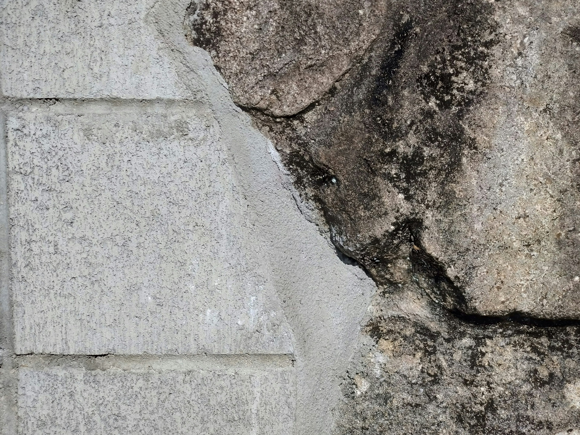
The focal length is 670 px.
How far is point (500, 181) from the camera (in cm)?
49.5
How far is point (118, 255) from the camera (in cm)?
51.5
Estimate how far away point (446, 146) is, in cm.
49.7
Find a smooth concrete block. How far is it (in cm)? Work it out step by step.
Location: (134, 236)
Edge pixels: (6, 127), (292, 352)
Span in pixels = √((292 − 6)² + (352 − 127)²) = 364 px
True span ≈ 28.0 cm
Distance from the camera = focal length × true span ÷ span in pixels = 670 × 28.0 ÷ 364 = 51.5 cm
